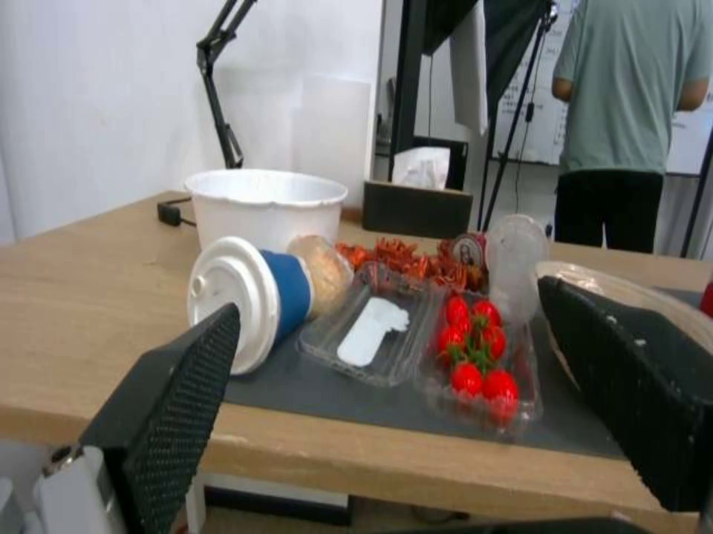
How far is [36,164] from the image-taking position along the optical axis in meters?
0.88

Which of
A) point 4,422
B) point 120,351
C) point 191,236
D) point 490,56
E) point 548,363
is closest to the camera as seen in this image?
point 4,422

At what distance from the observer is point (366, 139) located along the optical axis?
2.572 ft

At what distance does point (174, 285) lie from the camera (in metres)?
0.45

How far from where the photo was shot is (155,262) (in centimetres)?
50.0

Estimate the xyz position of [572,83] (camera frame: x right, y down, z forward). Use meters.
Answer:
(0.811, -0.546, 1.363)

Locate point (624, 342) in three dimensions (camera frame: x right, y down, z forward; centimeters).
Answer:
(5.9, 1.1, 8.0)

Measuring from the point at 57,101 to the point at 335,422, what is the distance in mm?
975

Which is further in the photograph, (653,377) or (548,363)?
(548,363)

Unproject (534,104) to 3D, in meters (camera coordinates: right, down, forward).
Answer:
(1.180, -0.858, 2.413)

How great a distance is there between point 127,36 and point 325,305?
75.9 cm

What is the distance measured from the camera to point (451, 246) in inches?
22.51

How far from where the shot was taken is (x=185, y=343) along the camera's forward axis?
8.9cm

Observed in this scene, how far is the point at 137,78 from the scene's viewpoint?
32.21 inches

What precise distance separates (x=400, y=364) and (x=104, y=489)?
264 mm

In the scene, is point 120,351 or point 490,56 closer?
point 120,351

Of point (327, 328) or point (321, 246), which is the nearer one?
point (327, 328)

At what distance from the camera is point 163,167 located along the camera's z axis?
2.839 ft

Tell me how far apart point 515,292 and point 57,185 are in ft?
3.48

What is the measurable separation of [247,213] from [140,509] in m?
0.37

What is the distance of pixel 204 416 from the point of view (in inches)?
3.71

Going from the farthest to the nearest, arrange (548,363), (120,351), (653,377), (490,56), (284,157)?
(490,56) > (284,157) > (548,363) > (120,351) > (653,377)

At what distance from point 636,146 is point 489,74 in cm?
57.4
